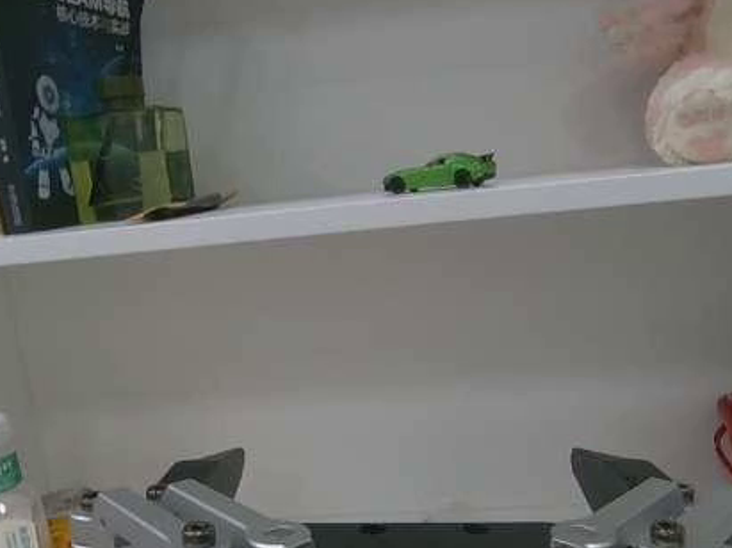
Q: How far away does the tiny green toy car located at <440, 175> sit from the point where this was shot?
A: 495mm
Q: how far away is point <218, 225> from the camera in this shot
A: 467mm
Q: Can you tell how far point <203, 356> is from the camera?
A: 742mm
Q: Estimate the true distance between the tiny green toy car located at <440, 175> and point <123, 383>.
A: 453mm
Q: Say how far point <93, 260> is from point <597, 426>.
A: 549mm
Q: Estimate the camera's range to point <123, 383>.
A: 759mm
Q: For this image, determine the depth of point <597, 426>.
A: 701mm
